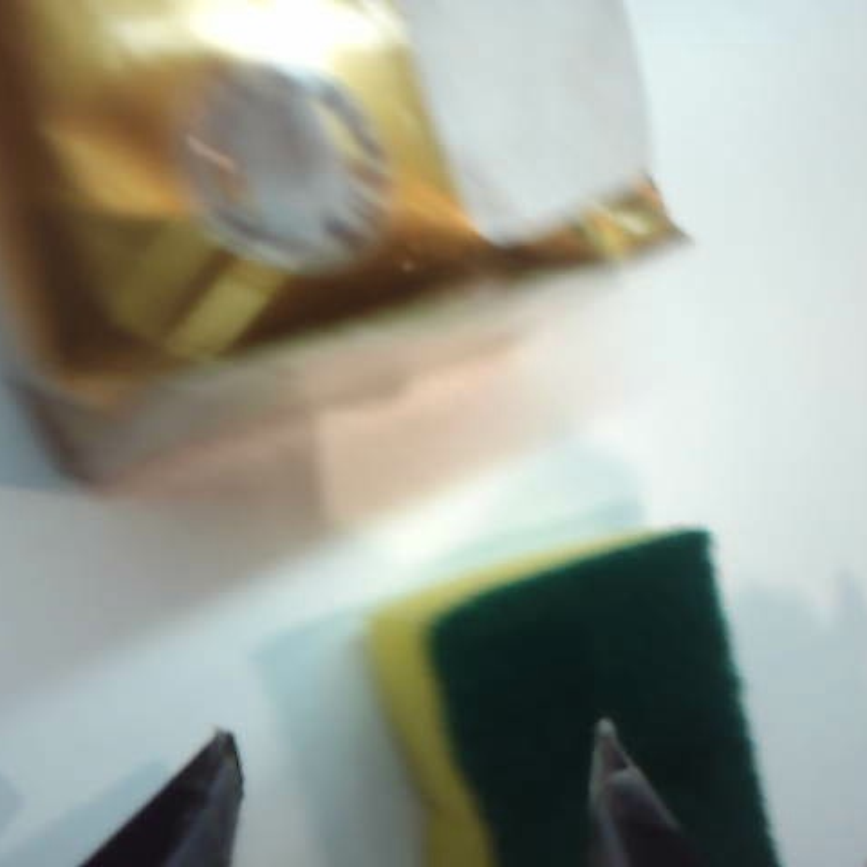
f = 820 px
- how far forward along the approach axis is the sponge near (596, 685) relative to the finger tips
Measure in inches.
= 1.8
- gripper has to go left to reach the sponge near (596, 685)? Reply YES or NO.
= NO
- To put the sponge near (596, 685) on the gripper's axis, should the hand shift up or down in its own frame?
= down
